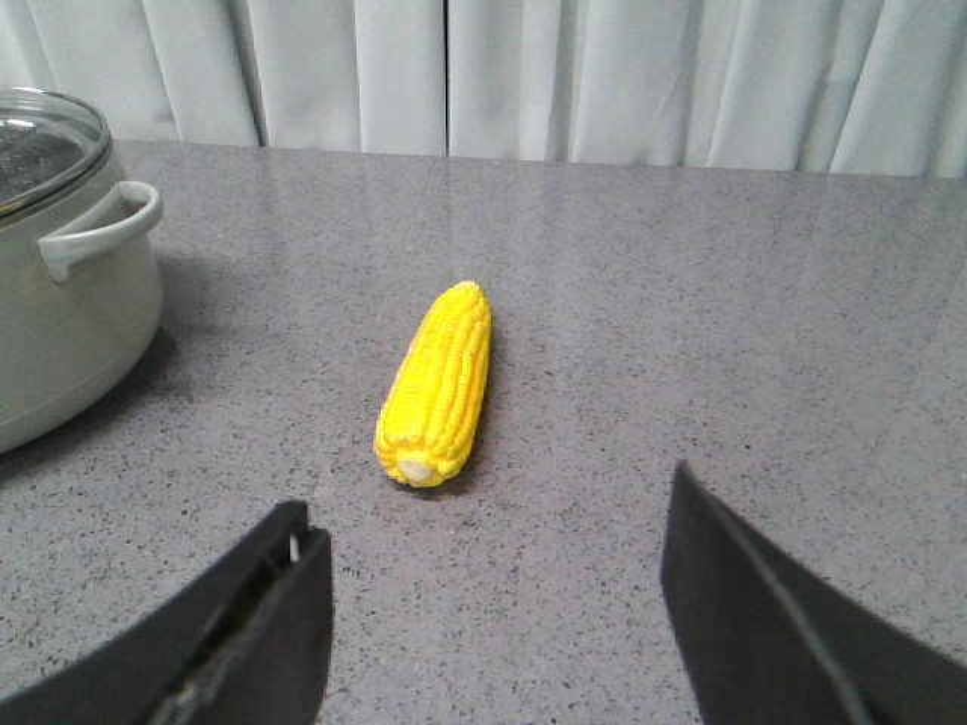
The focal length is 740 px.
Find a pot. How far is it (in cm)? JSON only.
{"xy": [79, 268], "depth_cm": 38.3}
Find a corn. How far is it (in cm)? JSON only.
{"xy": [431, 408], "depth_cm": 38.3}
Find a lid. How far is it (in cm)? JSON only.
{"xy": [55, 136], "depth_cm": 45.4}
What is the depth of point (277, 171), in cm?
73.8
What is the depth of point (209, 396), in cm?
45.8
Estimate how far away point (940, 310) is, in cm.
54.6
